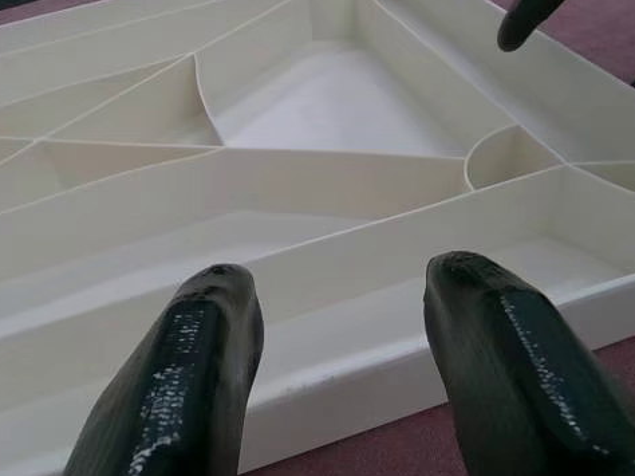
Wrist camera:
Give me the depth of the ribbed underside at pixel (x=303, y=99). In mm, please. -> I'd estimate 276 mm.
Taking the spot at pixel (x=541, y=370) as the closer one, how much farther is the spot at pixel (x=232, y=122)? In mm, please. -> 202 mm, approximately.
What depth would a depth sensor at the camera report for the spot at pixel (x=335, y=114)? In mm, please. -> That's 265 mm.
